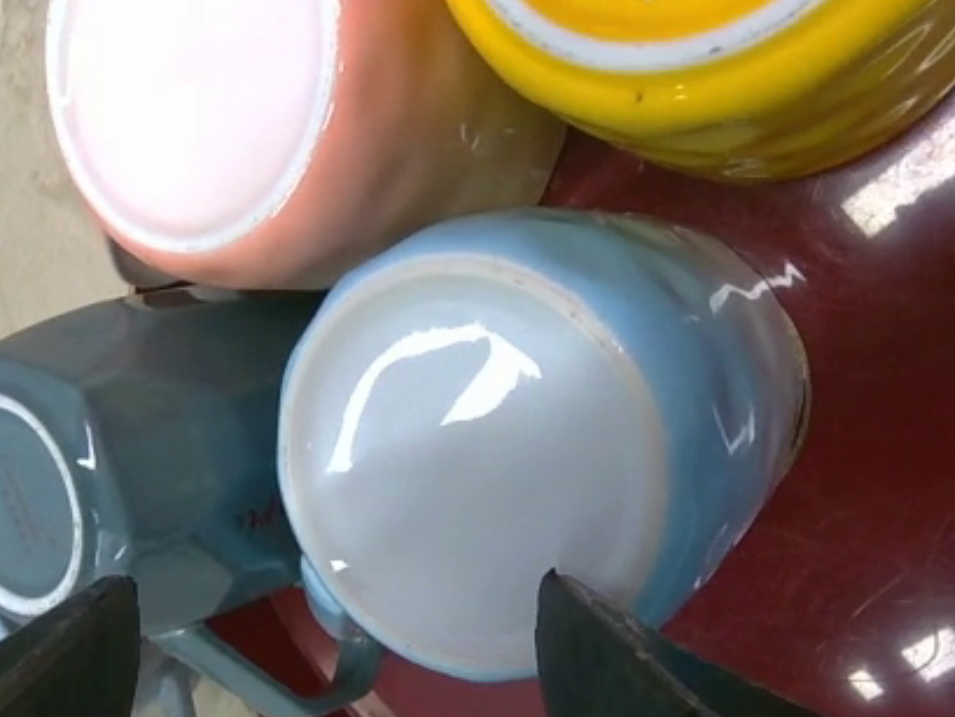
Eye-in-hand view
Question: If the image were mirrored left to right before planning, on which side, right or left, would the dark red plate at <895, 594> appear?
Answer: left

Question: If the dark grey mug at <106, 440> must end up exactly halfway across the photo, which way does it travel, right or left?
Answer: right

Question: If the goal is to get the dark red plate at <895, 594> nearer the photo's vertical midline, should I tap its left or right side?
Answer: right

